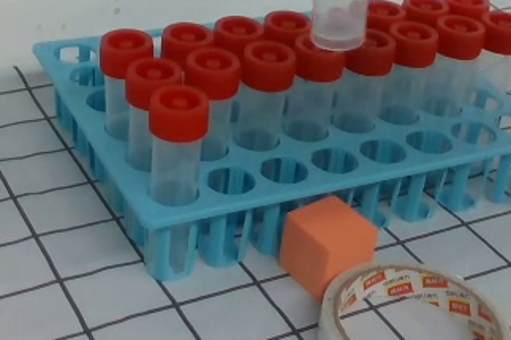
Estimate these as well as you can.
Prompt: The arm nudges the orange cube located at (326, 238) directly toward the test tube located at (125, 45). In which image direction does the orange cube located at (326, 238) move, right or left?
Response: left

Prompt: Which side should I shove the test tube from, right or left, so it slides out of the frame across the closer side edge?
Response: right

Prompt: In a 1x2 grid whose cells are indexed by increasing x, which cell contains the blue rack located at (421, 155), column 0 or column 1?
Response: column 1

